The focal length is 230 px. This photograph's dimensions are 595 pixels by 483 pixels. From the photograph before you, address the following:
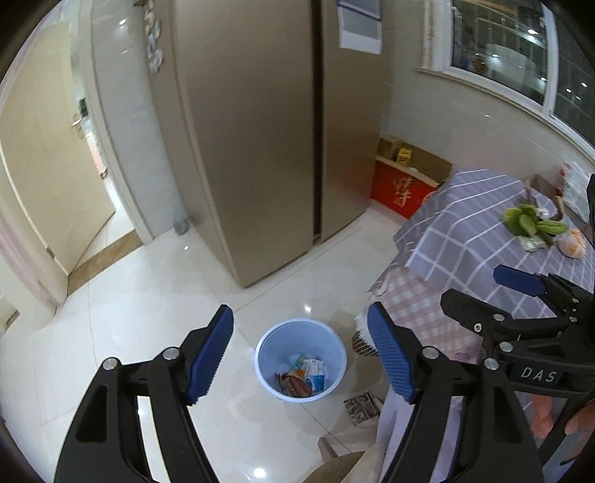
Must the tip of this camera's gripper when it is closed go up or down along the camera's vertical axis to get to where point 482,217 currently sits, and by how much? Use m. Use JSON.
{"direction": "up", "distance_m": 0.078}

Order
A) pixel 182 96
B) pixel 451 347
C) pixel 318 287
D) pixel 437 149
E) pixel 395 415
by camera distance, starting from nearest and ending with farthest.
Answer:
pixel 451 347 → pixel 395 415 → pixel 182 96 → pixel 318 287 → pixel 437 149

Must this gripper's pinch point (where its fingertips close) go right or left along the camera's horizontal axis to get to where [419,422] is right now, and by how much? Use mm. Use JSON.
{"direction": "right", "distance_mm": 34}

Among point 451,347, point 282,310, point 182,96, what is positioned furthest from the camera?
point 282,310

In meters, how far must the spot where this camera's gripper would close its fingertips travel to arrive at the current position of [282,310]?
0.84

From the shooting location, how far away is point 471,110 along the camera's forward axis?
0.81 m

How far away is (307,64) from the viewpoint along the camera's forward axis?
21.85 inches

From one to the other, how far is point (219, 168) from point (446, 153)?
1274 millimetres

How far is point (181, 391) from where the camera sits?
5.8 cm

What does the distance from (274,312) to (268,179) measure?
0.54 meters

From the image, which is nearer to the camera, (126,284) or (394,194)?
(126,284)

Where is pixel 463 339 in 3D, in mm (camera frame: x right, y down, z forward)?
(187, 104, 195)

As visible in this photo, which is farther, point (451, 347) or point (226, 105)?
point (226, 105)

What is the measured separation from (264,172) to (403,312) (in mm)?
597

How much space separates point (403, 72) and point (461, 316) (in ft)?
5.01

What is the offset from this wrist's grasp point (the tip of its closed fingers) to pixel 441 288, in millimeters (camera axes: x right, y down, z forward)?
(178, 16, 114)

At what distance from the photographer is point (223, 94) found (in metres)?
0.47

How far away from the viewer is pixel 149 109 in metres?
0.83

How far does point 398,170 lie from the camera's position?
3.893 ft

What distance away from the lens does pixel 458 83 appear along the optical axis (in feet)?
2.52

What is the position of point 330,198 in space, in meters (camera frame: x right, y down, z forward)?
(0.145, -0.227, 1.037)

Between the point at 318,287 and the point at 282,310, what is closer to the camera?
the point at 282,310

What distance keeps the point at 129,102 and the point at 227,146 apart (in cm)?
80.5

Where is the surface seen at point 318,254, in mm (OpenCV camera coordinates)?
(94, 32, 1158)

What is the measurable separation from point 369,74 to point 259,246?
87.2 centimetres

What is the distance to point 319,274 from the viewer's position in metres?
1.07

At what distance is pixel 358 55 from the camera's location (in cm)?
62.9
